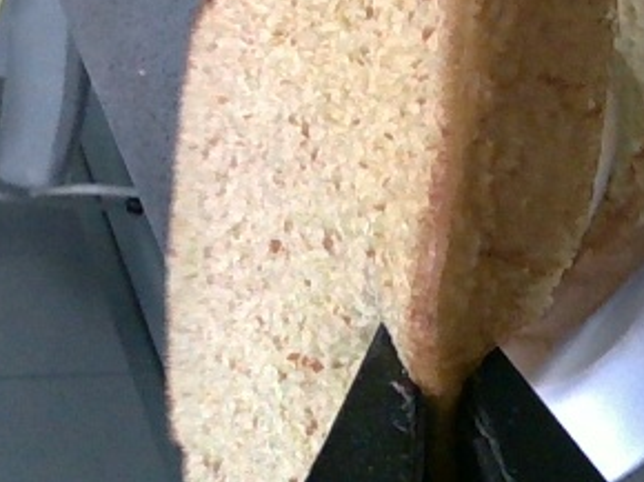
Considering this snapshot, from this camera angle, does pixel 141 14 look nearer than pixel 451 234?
No

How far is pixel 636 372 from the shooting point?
8.41 inches

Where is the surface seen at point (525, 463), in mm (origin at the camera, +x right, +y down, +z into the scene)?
(17, 18, 76)

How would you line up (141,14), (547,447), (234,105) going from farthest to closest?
(141,14)
(234,105)
(547,447)

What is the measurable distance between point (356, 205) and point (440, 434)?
1.28 inches

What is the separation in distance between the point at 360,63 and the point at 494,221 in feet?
0.108

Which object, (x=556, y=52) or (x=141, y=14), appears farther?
(x=141, y=14)

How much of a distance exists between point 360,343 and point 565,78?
0.127ft

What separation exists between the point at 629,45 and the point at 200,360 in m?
0.110

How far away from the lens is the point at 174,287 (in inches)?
7.34

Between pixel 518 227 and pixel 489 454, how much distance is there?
21 millimetres

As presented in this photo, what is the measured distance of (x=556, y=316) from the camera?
0.735 feet

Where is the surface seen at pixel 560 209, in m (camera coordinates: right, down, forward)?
(0.023, -0.003, 0.086)

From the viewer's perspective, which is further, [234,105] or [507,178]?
[234,105]

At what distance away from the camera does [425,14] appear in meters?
0.088

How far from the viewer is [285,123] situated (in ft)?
0.453

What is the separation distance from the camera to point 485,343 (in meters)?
0.087

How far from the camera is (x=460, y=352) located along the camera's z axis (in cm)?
8.7

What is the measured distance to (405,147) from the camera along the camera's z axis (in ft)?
0.301

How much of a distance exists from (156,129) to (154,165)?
20 mm

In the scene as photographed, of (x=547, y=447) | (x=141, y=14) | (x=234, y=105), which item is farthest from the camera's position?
(x=141, y=14)

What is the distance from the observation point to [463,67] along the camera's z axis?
0.271 ft

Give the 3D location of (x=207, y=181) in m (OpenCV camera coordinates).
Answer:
(-0.022, -0.012, 0.173)
